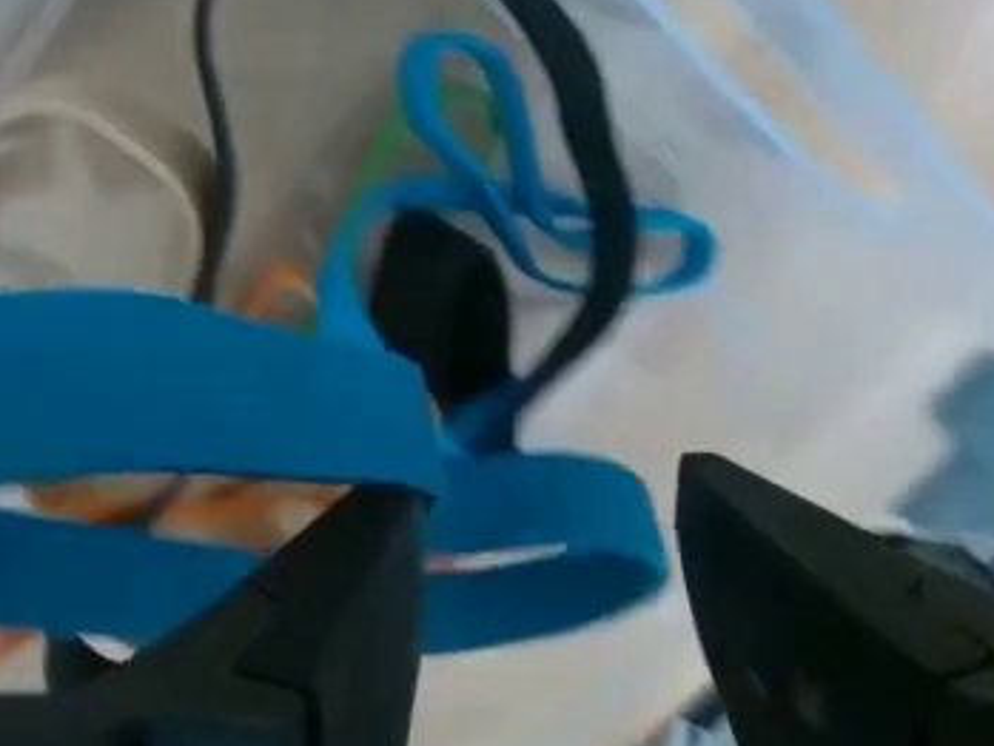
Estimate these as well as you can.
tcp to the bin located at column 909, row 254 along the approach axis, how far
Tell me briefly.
Something like 9.7 centimetres.

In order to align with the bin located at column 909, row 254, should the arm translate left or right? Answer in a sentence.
I'd say right.

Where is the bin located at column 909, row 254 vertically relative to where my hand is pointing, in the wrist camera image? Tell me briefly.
Roughly 0.1 centimetres up.

